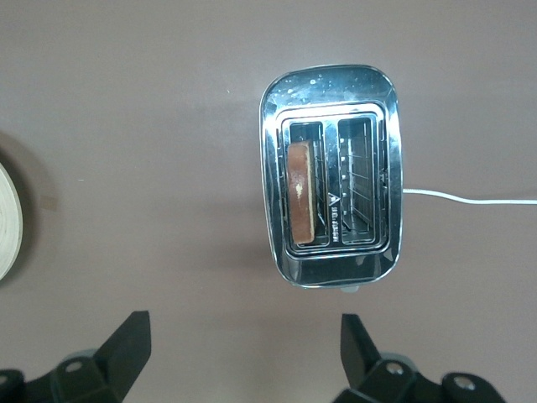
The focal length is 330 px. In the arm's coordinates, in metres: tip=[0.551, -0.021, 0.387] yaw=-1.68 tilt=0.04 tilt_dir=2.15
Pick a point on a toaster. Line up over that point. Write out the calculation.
Toaster: at (331, 197)
Where the gripper would land: (266, 227)
Error right in the image: about 0.075 m
Error up in the image: about 0.034 m
Image right, in the arm's axes = (cos(yaw), sin(yaw)) = (cos(-1.68), sin(-1.68)) = (-0.109, -0.994)
Image up, in the arm's axes = (-sin(yaw), cos(yaw)) = (0.994, -0.109)
Move = error right * image right + error up * image up = 0.075 * (-0.109, -0.994) + 0.034 * (0.994, -0.109) = (0.026, -0.078) m
Target = tip + move = (0.551, -0.021) + (0.026, -0.078) = (0.577, -0.099) m
Distance to move = sqrt(0.026^2 + (-0.078)^2) = 0.082 m
Lined up before moving (within 0.02 m)? 0.082 >= 0.02, so no
